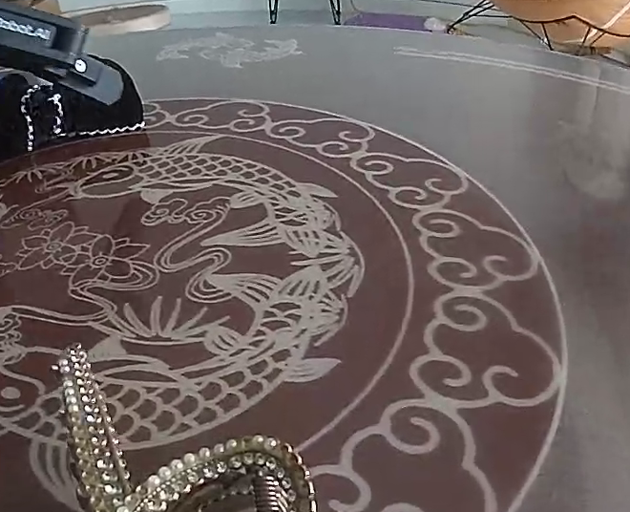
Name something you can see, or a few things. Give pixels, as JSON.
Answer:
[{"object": "hair tie", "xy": [50, 116]}]

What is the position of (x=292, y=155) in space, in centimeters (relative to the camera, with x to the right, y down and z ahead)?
(-1.0, -5.1, 29.9)

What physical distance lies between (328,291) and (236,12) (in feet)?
8.54

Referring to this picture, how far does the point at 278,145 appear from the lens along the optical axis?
1.007ft

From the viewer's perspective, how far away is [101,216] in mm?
256

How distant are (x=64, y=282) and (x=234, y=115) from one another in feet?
0.54

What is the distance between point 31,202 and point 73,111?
2.70 inches

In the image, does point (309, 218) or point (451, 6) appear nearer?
point (309, 218)

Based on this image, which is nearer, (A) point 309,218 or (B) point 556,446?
(B) point 556,446

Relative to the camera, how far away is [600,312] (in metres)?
0.21

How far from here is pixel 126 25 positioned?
7.618ft

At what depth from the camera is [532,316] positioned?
203 mm

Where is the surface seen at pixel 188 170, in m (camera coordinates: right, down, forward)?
(-0.061, -0.043, 0.287)

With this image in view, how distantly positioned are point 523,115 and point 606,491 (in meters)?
0.27

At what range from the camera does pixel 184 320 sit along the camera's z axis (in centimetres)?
19.9

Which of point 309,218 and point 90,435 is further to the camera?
point 309,218

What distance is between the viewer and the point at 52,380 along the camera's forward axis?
6.90 inches

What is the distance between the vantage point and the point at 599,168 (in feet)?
1.01
